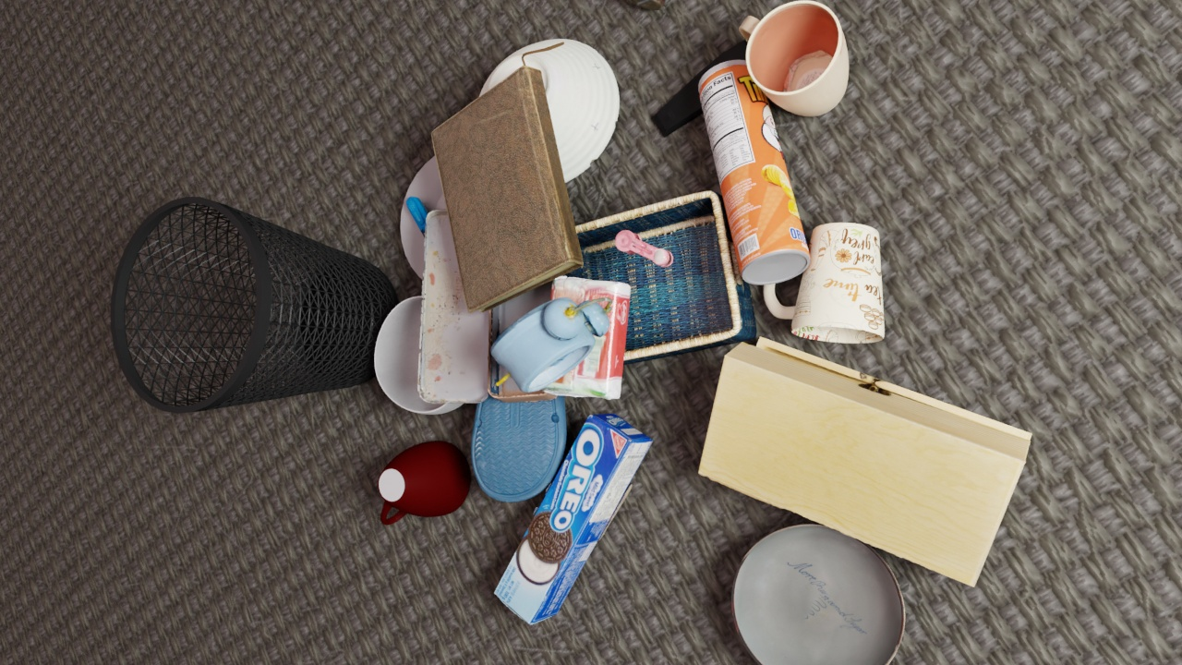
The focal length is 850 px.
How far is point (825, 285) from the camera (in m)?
0.746
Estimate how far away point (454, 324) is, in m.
0.868
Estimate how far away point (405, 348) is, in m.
0.932
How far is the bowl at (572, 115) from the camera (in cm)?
91.4
